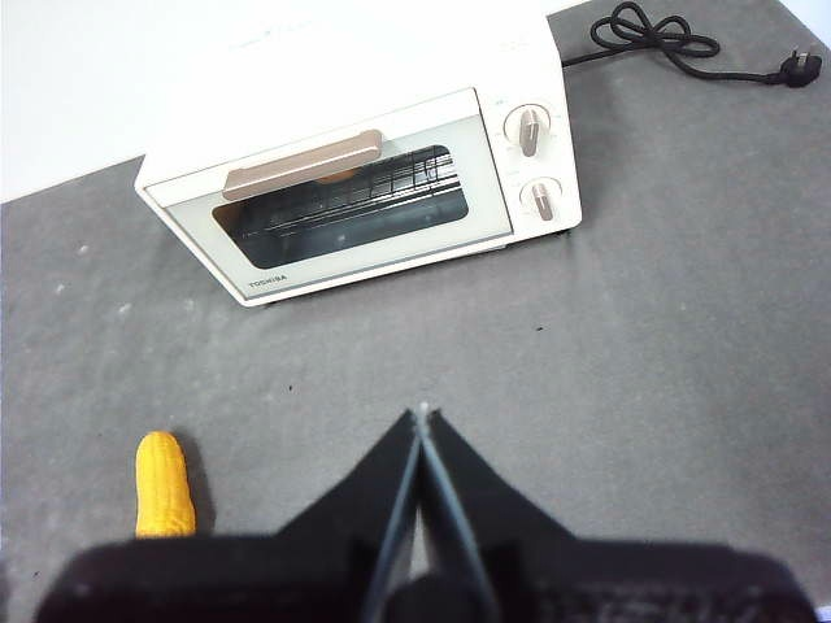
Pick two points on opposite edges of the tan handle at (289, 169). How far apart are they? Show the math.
True span ≈ 13.0 cm
Opposite edges: (224, 189), (381, 143)
Apparent span = √((381 - 224)² + (189 - 143)²) = 164 px
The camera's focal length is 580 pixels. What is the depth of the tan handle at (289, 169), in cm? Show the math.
Distance = focal length · true span / apparent span = 580 · 13.0 / 164 = 46.0 cm
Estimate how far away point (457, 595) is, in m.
0.087
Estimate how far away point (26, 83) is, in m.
0.812
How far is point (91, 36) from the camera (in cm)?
77.1
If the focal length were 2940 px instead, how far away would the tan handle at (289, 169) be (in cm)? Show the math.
Distance = focal length · true span / apparent span = 2940 · 13.0 / 164 = 233.0 cm
